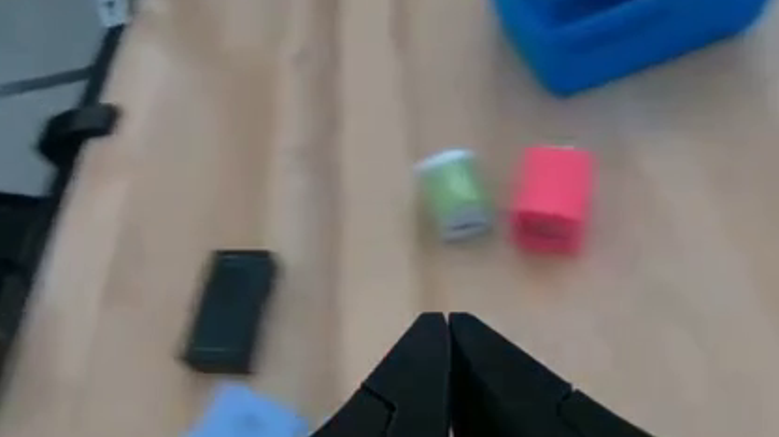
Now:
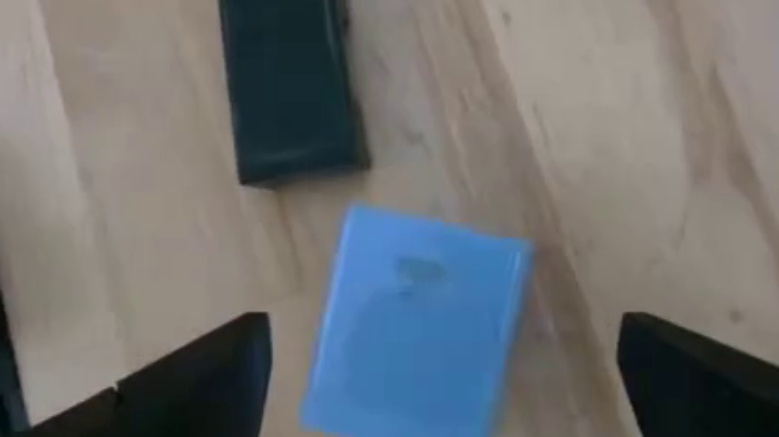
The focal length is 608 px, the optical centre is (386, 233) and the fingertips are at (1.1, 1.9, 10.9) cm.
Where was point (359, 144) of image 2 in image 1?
[248, 354]
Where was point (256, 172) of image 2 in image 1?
[191, 355]
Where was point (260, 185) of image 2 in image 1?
[191, 365]
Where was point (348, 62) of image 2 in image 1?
[262, 311]
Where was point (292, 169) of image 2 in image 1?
[211, 359]
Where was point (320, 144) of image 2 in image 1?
[233, 348]
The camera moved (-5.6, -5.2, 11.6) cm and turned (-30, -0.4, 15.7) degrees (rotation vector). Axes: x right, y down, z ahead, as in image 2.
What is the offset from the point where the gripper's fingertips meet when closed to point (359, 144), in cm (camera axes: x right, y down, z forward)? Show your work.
Same point in image 1: (248, 354)
Lens distortion: small
Without the rotation = (248, 354) rotated by (30, 0.4, -15.7) degrees = (244, 65)
Shift in x = 244 − 359 = -115 px
Pixels from centre = 244 − 386 = -142 px
Depth = (focal length × move right − pixels from centre × move ahead) ÷ shift = (608 × (-5.6) − (-142) × 11.6) ÷ (-115) = (-3404.8 − (-1647.2)) ÷ (-115) = -1757.6 ÷ (-115) = 15.3 cm
Right of the camera = (x − centre x) × depth ÷ focal length = (359 − 386) × 15.3 ÷ 608 = -0.7 cm
Down from the camera = (y − centre y) × depth ÷ focal length = (144 − 233) × 15.3 ÷ 608 = -2.2 cm
Offset = (right, down, depth) − fingertips = (-0.7, -2.2, 15.3) − (1.1, 1.9, 10.9) = (-1.8, -4.1, 4.4) cm
Between the fingers? no
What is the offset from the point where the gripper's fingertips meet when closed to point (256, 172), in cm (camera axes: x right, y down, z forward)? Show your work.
Same point in image 1: (191, 355)
Lens distortion: small
Without the rotation = (191, 355) rotated by (30, 0.4, -15.7) degrees = (190, 82)
Shift in y = 82 − 172 = -90 px
Pixels from centre = 82 − 233 = -151 px
Depth = (focal length × move down − pixels from centre × move ahead) ÷ shift = (608 × (-5.2) − (-151) × 11.6) ÷ (-90) = (-3161.6 − (-1751.6)) ÷ (-90) = -1410 ÷ (-90) = 15.7 cm
Right of the camera = (x − centre x) × depth ÷ focal length = (256 − 386) × 15.7 ÷ 608 = -3.4 cm
Down from the camera = (y − centre y) × depth ÷ focal length = (172 − 233) × 15.7 ÷ 608 = -1.6 cm
Offset = (right, down, depth) − fingertips = (-3.4, -1.6, 15.7) − (1.1, 1.9, 10.9) = (-4.5, -3.5, 4.8) cm
Between the fingers? no
